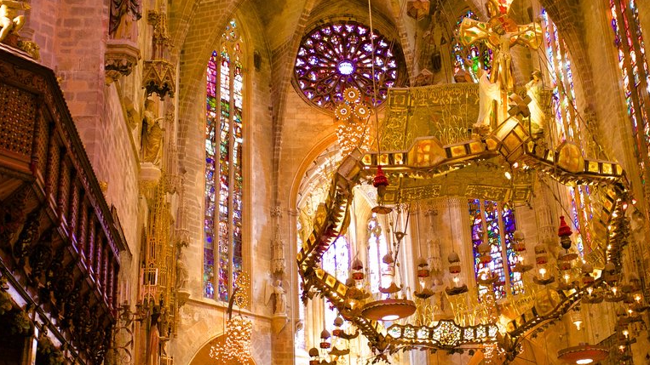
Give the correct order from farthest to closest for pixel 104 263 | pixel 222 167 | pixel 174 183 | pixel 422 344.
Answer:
pixel 222 167, pixel 174 183, pixel 422 344, pixel 104 263

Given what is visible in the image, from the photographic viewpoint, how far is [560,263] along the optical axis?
490 inches

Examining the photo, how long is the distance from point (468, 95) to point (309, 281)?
320cm

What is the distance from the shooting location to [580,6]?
788 inches

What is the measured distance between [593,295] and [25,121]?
8.50 m

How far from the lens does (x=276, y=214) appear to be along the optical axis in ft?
78.9

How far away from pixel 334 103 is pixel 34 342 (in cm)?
1895

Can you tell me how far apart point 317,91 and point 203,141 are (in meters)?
4.76

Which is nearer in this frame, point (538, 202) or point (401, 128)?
point (401, 128)

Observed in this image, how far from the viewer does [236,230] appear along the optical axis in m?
23.1

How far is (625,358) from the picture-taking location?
604 inches

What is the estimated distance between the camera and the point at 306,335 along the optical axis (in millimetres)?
25925

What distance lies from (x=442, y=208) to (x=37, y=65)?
57.9 ft

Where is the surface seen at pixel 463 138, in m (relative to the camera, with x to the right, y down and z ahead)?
(1.78, -0.57, 11.76)

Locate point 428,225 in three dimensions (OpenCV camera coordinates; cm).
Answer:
(269, 111, 2393)

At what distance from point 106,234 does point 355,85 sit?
667 inches

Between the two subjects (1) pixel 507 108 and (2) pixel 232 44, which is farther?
(2) pixel 232 44

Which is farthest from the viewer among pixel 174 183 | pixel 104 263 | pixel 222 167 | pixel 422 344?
pixel 222 167

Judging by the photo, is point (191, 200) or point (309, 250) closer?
point (309, 250)

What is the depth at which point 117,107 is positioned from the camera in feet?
40.2

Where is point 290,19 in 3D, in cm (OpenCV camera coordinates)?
(-96, -447, 2509)

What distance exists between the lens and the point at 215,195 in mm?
22802

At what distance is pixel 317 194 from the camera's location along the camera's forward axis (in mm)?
27772
